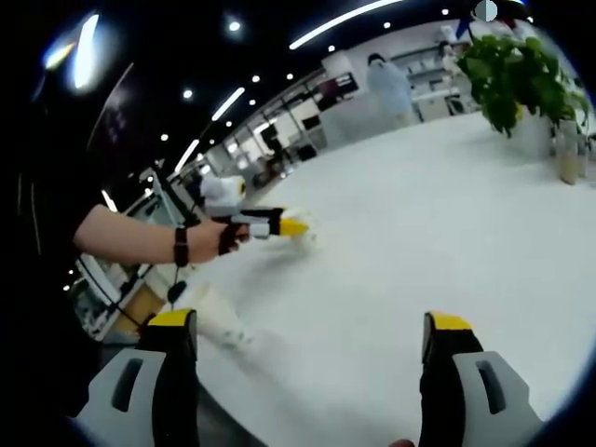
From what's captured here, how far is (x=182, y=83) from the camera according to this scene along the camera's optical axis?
219.2cm

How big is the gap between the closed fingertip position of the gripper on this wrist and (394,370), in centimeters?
10.7

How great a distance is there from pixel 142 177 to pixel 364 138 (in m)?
5.536

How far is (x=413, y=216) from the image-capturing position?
0.308 m

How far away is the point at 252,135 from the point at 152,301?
16.576ft

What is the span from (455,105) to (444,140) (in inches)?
82.03

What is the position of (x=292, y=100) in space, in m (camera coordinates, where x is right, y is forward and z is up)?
(-0.454, 4.868, 3.655)

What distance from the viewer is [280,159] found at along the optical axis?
206.21 inches

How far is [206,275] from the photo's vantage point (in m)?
0.553

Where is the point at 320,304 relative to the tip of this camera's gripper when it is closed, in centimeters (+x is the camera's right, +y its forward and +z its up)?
(0.6, 13.1, -5.3)

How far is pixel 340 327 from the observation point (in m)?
0.213

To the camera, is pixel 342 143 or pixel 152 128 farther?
pixel 152 128

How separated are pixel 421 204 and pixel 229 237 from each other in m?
0.362

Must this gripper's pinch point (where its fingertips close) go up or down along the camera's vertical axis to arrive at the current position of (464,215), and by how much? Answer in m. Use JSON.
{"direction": "up", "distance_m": 0.072}

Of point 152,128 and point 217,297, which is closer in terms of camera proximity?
point 217,297

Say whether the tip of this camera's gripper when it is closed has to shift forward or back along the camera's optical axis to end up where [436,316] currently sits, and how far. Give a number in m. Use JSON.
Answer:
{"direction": "back", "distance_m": 0.045}

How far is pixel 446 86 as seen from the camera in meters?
2.716

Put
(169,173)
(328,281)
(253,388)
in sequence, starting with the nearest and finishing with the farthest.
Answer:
(253,388)
(328,281)
(169,173)

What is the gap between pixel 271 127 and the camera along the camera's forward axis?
14.845ft

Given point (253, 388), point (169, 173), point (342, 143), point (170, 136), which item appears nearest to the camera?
point (253, 388)

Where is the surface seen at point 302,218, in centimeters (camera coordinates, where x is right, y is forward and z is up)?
(-1.1, 34.2, 1.4)

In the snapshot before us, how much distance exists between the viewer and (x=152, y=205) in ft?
15.130

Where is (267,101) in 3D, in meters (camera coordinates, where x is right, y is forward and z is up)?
(-1.187, 4.828, 3.648)

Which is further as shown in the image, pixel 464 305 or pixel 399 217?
pixel 399 217

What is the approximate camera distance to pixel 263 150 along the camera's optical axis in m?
5.383

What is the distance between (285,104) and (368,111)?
499.8 centimetres

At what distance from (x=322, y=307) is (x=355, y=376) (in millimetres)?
112
